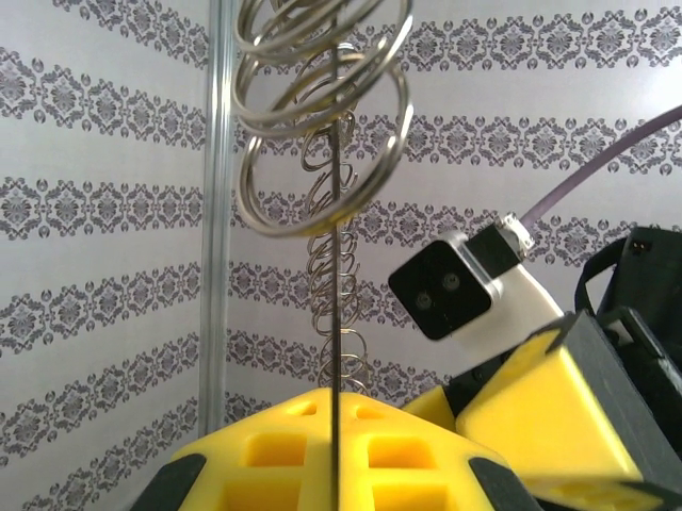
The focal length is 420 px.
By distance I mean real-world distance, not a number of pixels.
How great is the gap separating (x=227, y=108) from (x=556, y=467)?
76.1cm

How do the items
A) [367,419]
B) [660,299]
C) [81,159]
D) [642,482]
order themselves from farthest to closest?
1. [81,159]
2. [660,299]
3. [642,482]
4. [367,419]

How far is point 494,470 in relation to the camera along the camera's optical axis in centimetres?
6.1

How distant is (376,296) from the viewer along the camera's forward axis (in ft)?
2.324

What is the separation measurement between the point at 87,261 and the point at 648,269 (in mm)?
607

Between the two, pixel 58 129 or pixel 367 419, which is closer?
pixel 367 419

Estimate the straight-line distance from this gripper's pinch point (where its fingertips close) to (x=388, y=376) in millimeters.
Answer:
654

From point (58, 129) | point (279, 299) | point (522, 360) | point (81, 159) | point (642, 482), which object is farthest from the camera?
point (279, 299)

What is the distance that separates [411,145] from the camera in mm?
653

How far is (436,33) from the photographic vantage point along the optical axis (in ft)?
2.026

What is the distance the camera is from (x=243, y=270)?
0.794 m

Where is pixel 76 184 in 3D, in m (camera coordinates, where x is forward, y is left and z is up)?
(0.534, 0.331, 0.096)

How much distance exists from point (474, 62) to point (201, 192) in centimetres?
50.0

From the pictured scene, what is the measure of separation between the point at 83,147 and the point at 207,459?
0.589 meters

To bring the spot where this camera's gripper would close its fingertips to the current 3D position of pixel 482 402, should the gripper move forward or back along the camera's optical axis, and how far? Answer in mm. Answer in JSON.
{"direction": "forward", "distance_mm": 21}

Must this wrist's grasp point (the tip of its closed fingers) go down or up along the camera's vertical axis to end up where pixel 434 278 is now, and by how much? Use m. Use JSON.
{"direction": "up", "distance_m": 0.025}

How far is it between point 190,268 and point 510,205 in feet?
1.804

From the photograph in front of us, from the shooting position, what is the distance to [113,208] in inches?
23.30

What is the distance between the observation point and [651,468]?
0.105 m

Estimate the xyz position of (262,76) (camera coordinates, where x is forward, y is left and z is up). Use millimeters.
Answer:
(728, 124, 319)

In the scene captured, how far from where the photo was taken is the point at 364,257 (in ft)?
2.317

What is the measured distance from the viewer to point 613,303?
0.726 ft

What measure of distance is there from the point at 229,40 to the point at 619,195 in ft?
2.171

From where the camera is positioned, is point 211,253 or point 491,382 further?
point 211,253

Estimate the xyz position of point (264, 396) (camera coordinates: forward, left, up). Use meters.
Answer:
(0.815, 0.134, -0.268)

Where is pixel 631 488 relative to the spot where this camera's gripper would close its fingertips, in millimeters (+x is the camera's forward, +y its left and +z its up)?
(11, -74, -24)

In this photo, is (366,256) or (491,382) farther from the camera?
(366,256)
